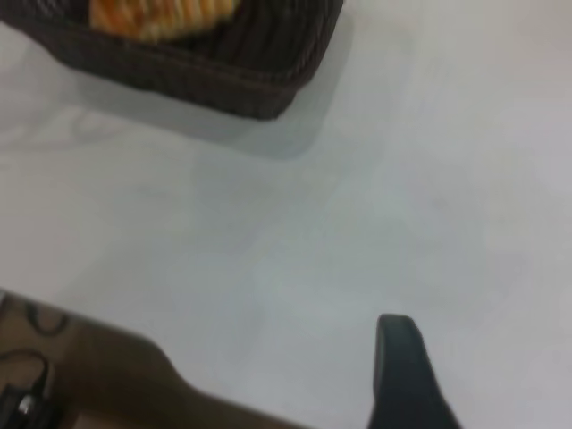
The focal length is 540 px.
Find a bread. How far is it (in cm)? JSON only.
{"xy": [138, 20], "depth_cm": 52.5}
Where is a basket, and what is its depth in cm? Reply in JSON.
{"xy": [282, 60], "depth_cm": 54.2}
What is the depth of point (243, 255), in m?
0.460
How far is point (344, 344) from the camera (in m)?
0.426
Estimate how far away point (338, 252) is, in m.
0.461
